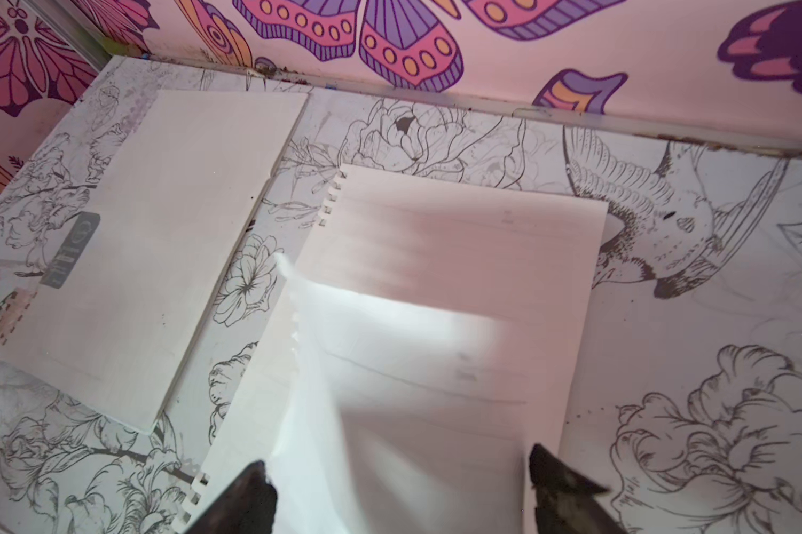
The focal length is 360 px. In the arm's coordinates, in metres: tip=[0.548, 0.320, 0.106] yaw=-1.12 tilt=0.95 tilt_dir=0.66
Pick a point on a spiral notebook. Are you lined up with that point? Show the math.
Spiral notebook: at (457, 268)
Spot straight below the gripper: (455, 477)
Gap right in the picture ≈ 0.009 m
Gap up in the picture ≈ 0.103 m
Picture right, in the arm's axes = (cos(yaw), sin(yaw)) = (cos(-1.12), sin(-1.12)) = (0.436, -0.900)
Picture up, in the arm's axes = (-sin(yaw), cos(yaw)) = (0.900, 0.436)
Move = gap right × picture right + gap up × picture up = 0.009 × (0.436, -0.900) + 0.103 × (0.900, 0.436) = (0.097, 0.037) m
New position = tip + move = (0.548, 0.320) + (0.097, 0.037) = (0.645, 0.357) m
Distance to move = √(0.097² + 0.037²) = 0.104 m
Lined up (within 0.02 m)? 0.104 ≥ 0.02, so no
